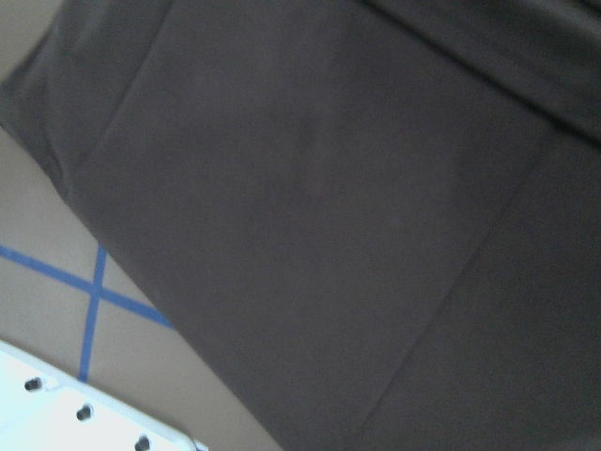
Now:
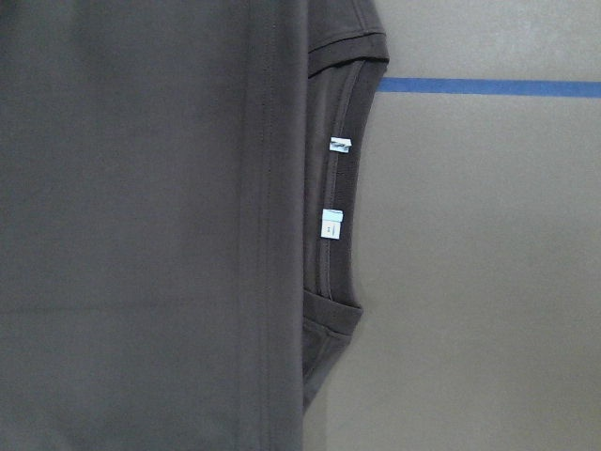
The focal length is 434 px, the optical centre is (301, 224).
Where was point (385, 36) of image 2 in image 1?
out of view
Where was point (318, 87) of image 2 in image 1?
out of view
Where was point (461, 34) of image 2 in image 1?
out of view
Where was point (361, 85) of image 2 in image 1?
out of view
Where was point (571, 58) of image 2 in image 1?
out of view
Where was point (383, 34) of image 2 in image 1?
out of view
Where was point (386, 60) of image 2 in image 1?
out of view
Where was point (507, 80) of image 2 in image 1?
out of view
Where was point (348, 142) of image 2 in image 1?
out of view
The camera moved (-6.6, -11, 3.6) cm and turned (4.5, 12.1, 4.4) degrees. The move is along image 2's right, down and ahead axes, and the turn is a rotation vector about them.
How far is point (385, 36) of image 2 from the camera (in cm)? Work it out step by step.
Same point in image 1: out of view, so can't triangulate
Depth ≈ 29.3 cm
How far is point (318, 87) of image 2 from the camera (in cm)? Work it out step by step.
Same point in image 1: out of view, so can't triangulate
Depth ≈ 29.8 cm
